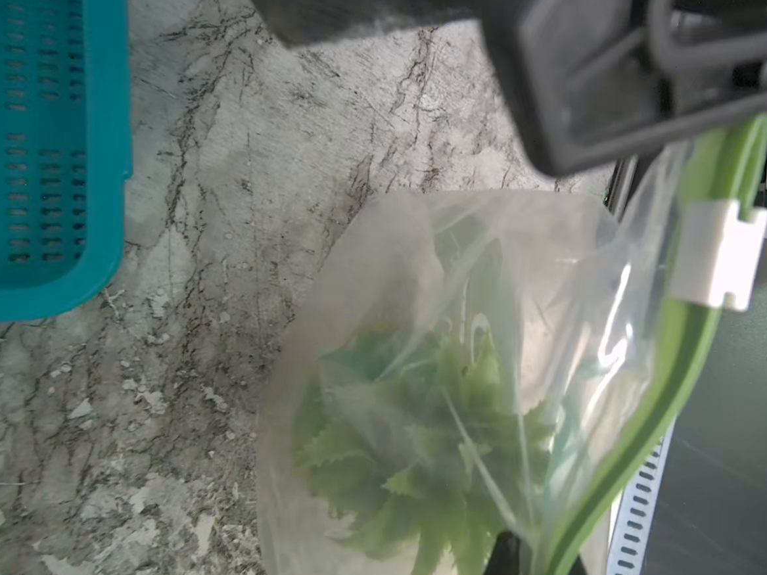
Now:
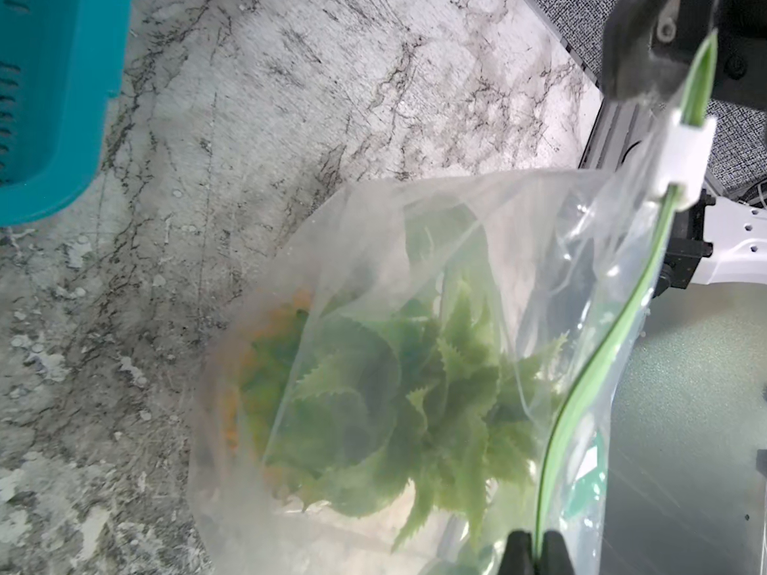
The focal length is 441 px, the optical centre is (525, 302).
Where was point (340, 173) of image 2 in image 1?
[370, 184]
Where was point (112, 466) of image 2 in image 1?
[210, 479]
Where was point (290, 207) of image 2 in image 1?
[327, 228]
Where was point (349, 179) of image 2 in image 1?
[379, 188]
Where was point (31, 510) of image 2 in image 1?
[157, 518]
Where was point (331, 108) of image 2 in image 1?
[354, 120]
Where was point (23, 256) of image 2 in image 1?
[120, 314]
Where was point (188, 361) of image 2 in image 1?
[258, 384]
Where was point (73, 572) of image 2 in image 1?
[195, 566]
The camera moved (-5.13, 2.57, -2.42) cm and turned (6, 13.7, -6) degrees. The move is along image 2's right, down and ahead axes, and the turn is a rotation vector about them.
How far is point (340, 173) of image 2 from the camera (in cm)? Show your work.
In image 1: (370, 184)
Lens distortion: small
Corrected for the turn = (370, 184) rotated by (-6, -13.7, 6) degrees = (257, 199)
Parallax in x = 257 - 340 = -83 px
Pixels from centre = 257 - 525 = -268 px
Depth = (focal length * move right - pixels from centre * move ahead) / parallax = (441 * (-5.13) - (-268) * (-2.42)) / (-83) = (-2262.33 - 648.56) / (-83) = -2910.89 / (-83) = 35.1 cm
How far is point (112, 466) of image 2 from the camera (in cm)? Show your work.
In image 1: (210, 479)
Lens distortion: small, but non-square pixels can throw off triangulation
Estimated depth: about 24.4 cm
